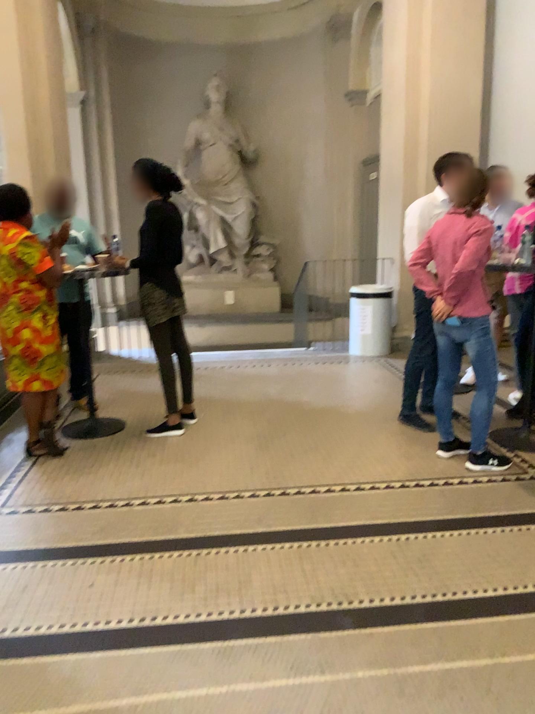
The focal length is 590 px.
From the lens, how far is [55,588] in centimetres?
232

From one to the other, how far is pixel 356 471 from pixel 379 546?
0.81 m

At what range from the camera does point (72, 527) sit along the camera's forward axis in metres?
2.79

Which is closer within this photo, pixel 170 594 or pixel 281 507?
pixel 170 594

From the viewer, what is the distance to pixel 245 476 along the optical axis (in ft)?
10.9

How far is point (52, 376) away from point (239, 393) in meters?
1.75

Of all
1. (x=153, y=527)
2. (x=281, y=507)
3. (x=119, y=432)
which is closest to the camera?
(x=153, y=527)

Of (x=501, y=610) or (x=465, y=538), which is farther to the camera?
(x=465, y=538)

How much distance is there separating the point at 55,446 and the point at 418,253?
8.31ft

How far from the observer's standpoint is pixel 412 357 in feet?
12.3

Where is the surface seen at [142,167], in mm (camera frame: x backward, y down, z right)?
(-3713, -1173, -792)

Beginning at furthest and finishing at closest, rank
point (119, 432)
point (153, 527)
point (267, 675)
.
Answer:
point (119, 432) > point (153, 527) > point (267, 675)

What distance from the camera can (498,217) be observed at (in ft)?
12.3

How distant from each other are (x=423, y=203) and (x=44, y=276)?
235cm

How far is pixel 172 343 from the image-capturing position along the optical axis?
393 centimetres

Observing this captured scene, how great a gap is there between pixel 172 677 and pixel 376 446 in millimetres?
2187

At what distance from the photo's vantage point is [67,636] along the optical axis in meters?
2.05

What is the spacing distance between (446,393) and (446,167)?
147 cm

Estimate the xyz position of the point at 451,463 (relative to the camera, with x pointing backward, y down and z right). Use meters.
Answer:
(-3.44, 0.63, 1.06)

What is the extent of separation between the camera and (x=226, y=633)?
6.72ft

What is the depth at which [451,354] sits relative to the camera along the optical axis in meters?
3.42

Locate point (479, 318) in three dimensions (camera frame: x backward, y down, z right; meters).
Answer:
(-3.28, -0.20, 1.17)

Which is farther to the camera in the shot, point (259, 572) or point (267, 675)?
point (259, 572)
